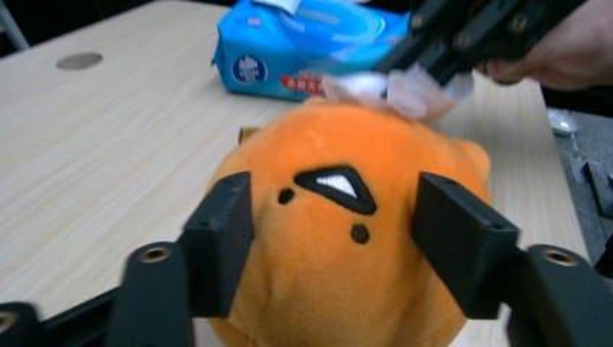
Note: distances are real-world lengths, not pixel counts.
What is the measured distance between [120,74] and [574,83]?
419 mm

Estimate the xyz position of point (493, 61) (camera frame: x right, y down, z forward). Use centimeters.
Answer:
(9.7, -5.8, 16.1)

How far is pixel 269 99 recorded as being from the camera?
1.048 feet

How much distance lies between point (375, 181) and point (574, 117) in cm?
184.9

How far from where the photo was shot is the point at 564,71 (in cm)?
20.2

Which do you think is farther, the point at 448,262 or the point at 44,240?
the point at 44,240

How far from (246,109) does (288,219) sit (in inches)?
9.14

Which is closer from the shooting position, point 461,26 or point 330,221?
point 330,221

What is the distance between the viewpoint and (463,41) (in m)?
0.14

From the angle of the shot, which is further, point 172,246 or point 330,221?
point 330,221

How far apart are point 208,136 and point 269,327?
0.21m

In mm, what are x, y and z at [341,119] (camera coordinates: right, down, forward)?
(13, -20, 113)

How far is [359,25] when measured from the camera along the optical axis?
1.010 feet

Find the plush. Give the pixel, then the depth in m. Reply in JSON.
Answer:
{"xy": [340, 239], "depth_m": 0.092}

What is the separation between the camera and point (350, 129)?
10.9 cm

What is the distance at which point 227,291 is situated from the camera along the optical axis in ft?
0.23

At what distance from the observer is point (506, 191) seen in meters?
0.24

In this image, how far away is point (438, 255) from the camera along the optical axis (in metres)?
0.09
